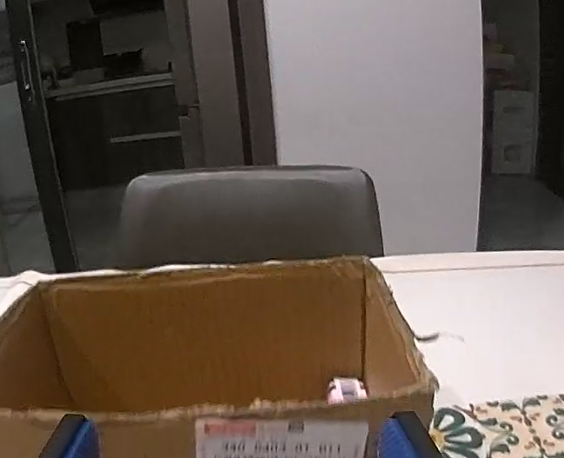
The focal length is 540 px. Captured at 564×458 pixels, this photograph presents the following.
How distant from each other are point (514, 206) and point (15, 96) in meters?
2.606

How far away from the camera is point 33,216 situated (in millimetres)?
1706

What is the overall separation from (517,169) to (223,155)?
2507 millimetres

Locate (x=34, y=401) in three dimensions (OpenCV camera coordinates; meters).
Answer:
(-0.160, 0.111, 0.308)

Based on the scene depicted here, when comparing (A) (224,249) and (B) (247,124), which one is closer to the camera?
(A) (224,249)

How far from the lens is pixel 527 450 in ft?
1.168

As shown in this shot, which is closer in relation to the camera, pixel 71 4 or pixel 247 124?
pixel 247 124

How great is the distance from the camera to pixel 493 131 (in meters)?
3.329

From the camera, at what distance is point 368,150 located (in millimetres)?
1463

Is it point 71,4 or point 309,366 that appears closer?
point 309,366

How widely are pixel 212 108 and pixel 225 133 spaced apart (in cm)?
9.1

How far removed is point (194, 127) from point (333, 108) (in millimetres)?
509

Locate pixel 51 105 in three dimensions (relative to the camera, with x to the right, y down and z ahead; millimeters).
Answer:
(-1510, -850, 3277)

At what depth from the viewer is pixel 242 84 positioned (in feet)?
4.754

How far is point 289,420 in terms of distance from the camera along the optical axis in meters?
0.209

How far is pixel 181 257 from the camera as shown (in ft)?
2.397

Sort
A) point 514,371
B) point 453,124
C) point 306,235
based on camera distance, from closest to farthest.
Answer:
point 514,371 < point 306,235 < point 453,124

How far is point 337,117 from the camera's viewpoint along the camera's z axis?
4.696 feet

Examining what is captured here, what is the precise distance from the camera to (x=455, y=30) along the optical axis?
1.329 m

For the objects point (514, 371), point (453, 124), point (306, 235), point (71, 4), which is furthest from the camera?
point (71, 4)

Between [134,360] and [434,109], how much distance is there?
4.104ft

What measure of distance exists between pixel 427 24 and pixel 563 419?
46.71 inches

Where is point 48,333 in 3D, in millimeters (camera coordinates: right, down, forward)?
(-164, 72, 346)
